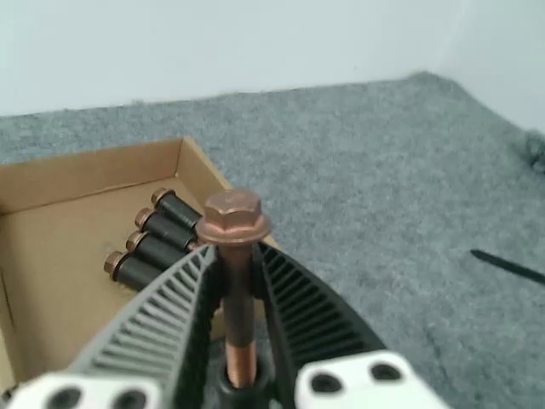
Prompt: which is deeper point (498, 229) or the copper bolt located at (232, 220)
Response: point (498, 229)

